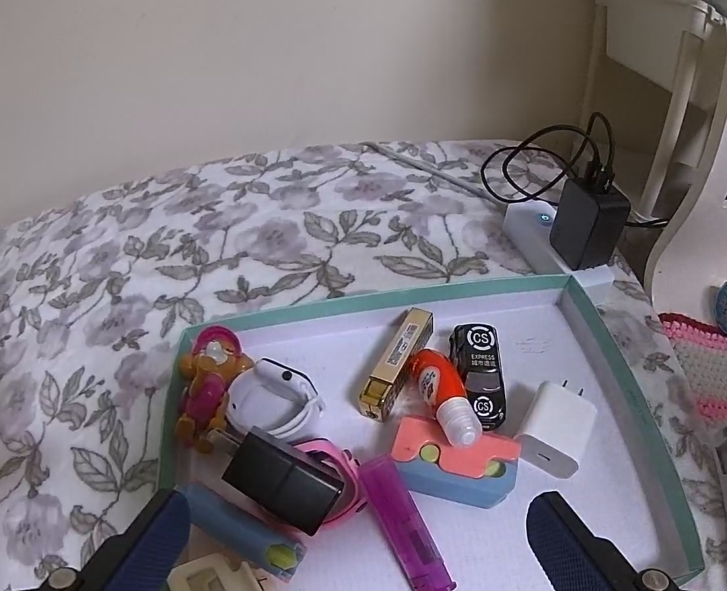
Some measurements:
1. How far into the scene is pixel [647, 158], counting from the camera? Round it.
approx. 52 centimetres
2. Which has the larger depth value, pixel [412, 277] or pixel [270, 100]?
pixel [270, 100]
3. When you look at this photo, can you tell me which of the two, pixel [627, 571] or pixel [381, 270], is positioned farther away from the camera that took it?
pixel [381, 270]
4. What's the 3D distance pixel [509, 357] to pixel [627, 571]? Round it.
approx. 21 centimetres
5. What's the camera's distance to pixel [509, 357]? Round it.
approx. 26 centimetres
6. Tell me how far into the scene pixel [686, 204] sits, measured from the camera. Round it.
approx. 25 centimetres
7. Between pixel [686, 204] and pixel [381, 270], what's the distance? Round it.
approx. 27 centimetres
